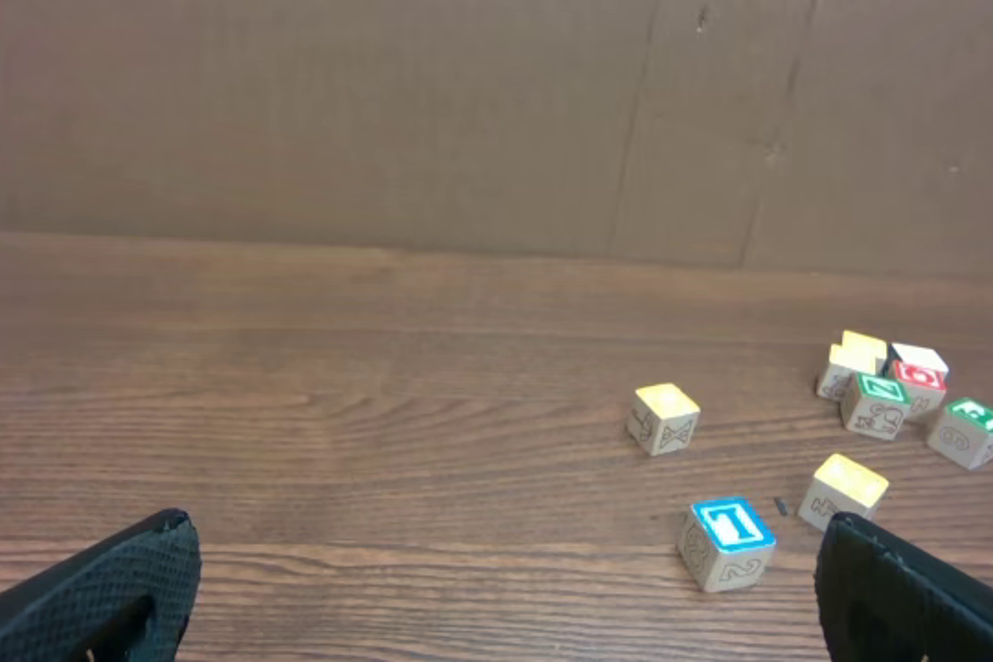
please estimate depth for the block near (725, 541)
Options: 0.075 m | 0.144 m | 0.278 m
0.278 m
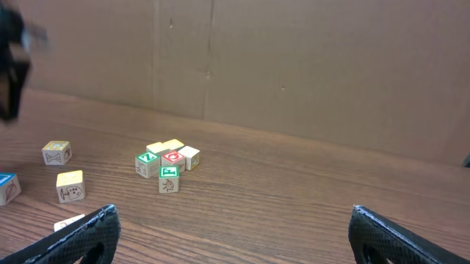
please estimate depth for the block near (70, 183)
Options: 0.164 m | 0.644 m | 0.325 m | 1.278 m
0.325 m
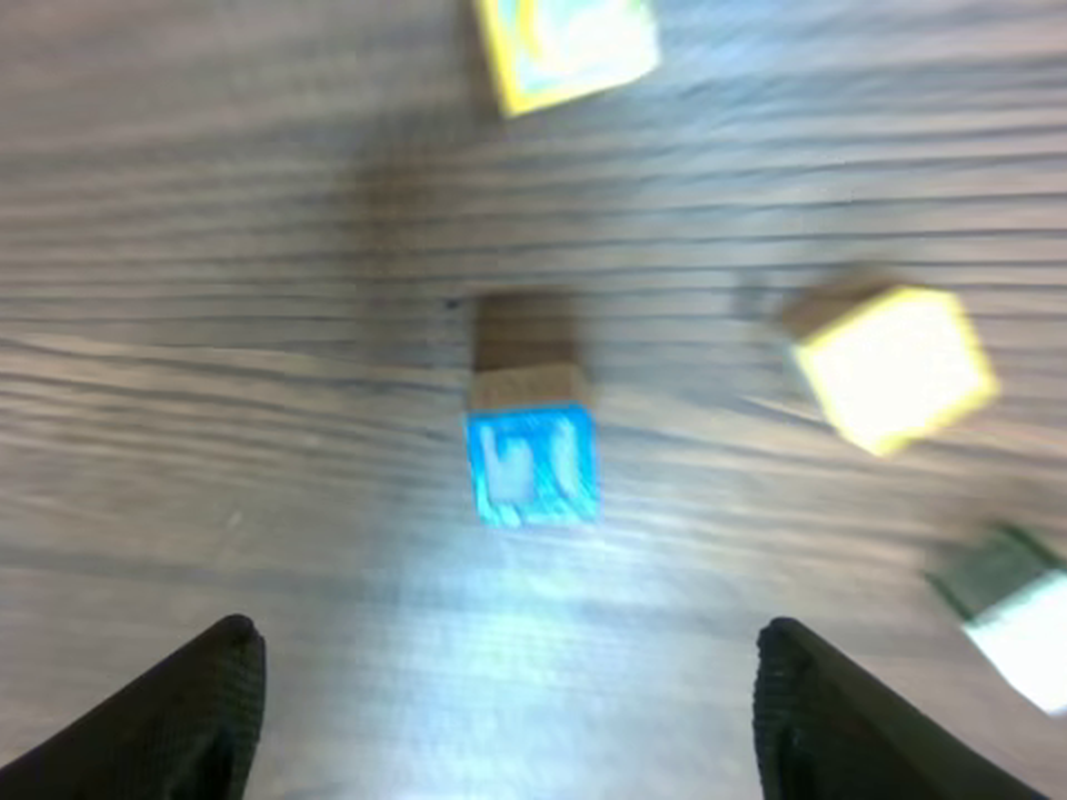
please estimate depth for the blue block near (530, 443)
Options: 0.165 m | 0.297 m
0.165 m
